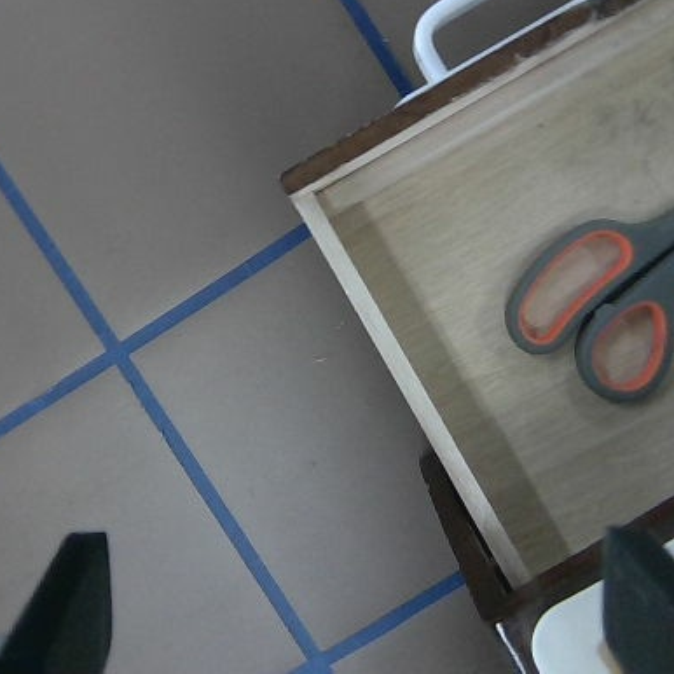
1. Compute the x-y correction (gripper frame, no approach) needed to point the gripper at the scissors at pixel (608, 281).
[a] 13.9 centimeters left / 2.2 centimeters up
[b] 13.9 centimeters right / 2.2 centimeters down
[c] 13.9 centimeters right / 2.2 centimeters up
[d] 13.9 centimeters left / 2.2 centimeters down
c
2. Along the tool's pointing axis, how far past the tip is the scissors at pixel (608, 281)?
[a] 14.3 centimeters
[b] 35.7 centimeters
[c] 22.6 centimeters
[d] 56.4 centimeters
c
